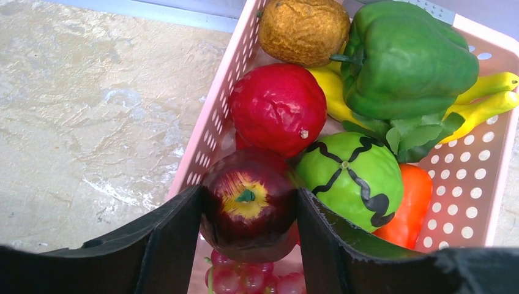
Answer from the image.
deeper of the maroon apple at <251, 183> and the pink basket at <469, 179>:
The pink basket.
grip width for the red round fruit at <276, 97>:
7 cm.
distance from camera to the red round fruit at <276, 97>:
18 cm.
